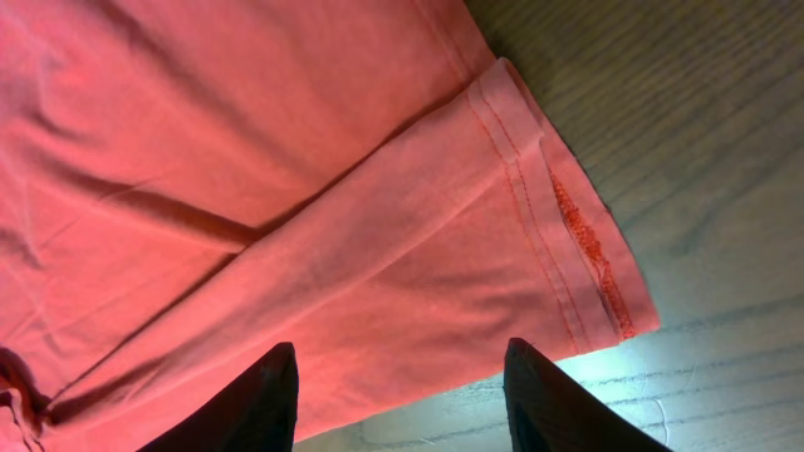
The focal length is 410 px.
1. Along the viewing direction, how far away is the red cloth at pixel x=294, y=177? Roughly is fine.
23 cm.
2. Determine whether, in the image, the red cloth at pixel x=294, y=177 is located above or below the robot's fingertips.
Above.
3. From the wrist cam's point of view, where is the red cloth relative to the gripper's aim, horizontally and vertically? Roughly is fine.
6 cm to the left, then 0 cm up.
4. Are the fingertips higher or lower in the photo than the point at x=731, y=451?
Higher.
